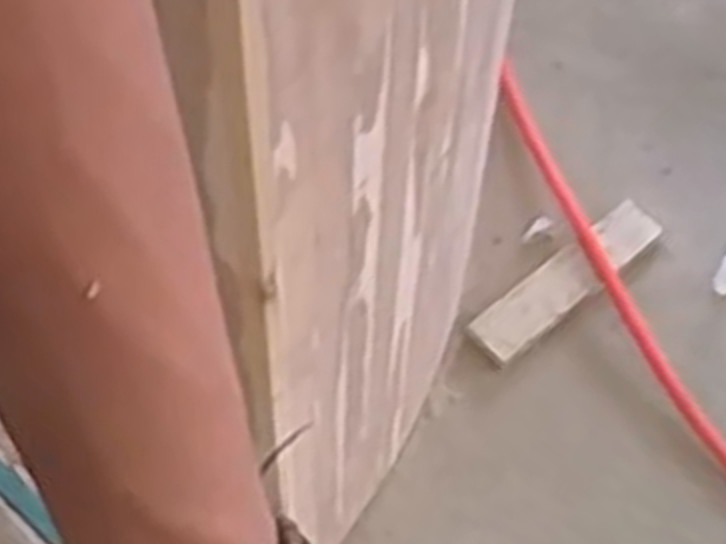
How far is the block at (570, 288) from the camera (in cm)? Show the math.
Opposite edges: (480, 349), (648, 215)
Actual size ~ 22.1 cm
Size in the image = sqrt((648 - 480)**2 + (349 - 215)**2) = 215 px
Focal length ~ 1330 px
Distance from the camera = focal length * actual size / size in the image = 1330 * 22.1 / 215 = 136.7 cm
